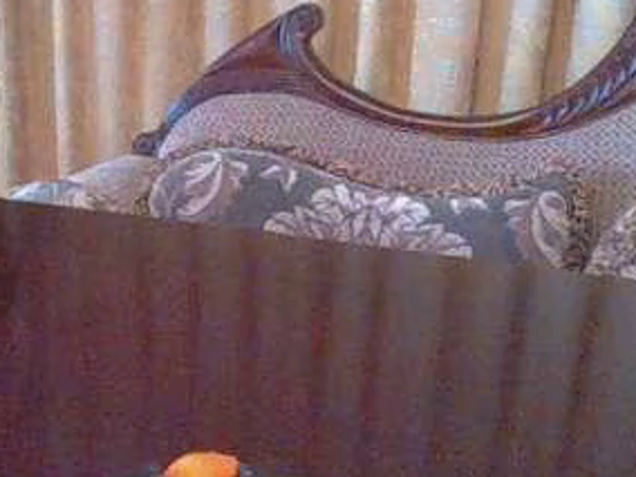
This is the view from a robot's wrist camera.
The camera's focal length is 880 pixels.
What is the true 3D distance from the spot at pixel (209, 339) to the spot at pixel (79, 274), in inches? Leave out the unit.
3.9
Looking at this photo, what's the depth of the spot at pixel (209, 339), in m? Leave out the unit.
0.350
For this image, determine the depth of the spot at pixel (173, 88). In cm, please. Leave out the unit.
234.9
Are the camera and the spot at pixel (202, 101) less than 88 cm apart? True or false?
False.
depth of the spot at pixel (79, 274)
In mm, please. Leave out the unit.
413
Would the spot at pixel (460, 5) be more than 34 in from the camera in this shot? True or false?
True.
